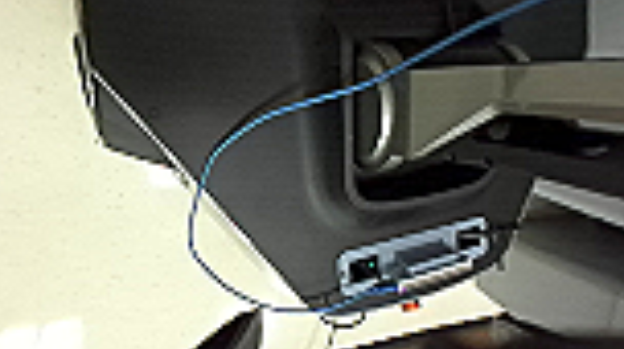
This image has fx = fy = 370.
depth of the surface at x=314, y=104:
37.2cm
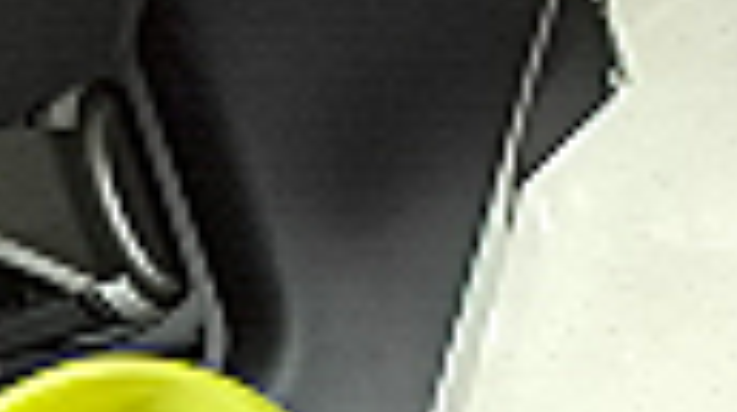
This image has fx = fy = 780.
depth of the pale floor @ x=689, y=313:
72.1cm
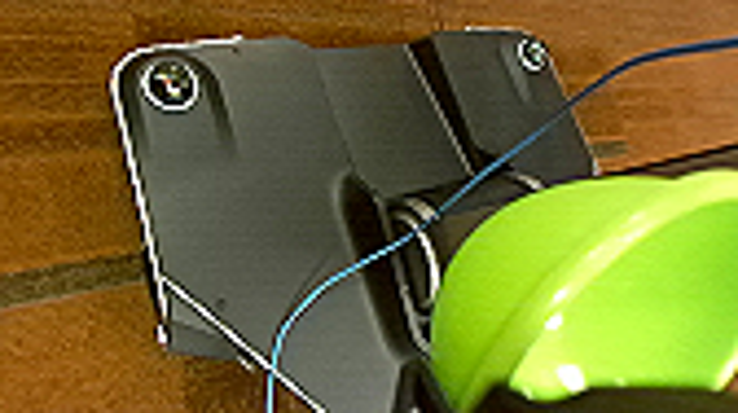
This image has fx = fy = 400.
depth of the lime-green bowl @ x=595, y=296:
14.8cm
